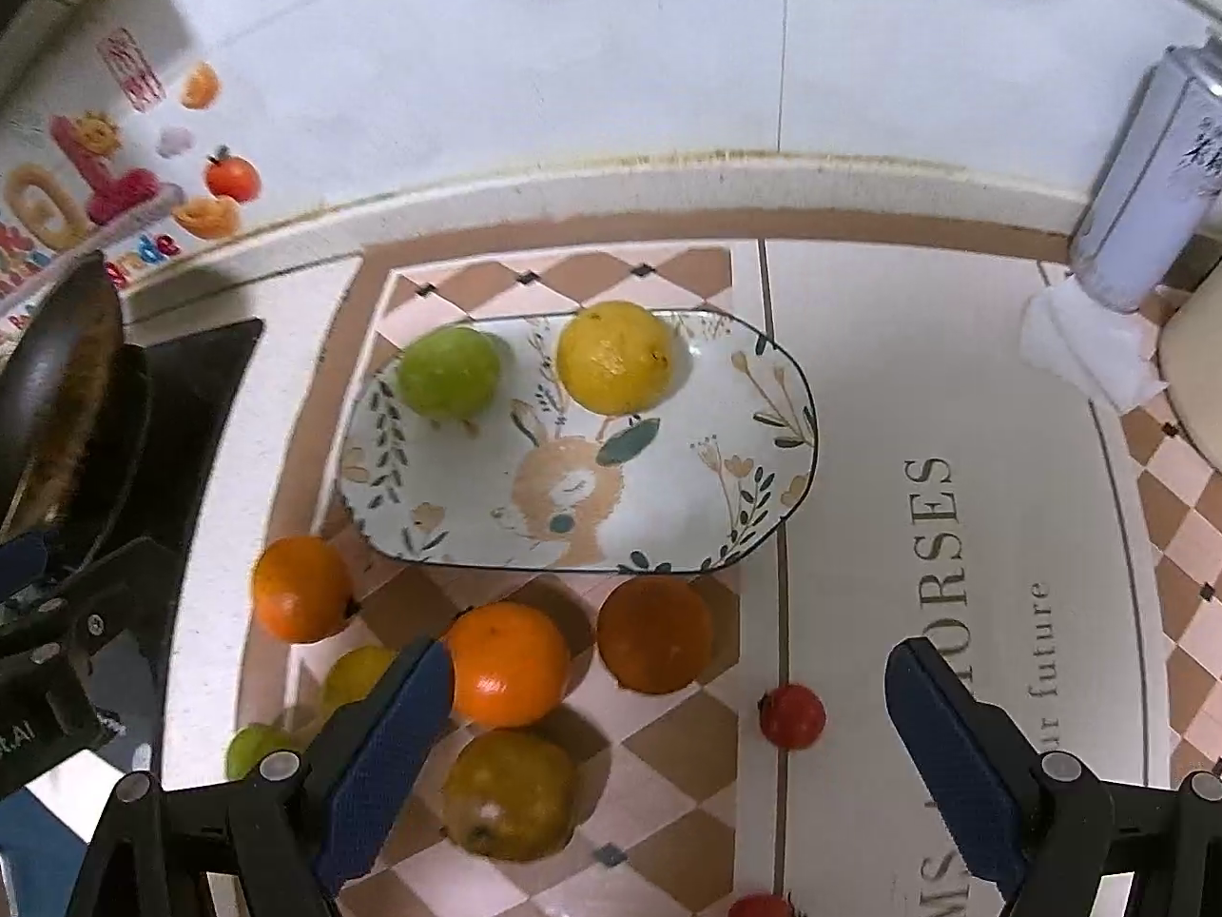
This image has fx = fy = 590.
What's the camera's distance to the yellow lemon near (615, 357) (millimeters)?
285mm
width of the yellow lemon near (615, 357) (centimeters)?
6.3cm
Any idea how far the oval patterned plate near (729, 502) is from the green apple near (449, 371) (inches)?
6.6in
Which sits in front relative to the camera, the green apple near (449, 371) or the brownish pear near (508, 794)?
the brownish pear
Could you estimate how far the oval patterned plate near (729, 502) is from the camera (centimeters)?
30.6cm
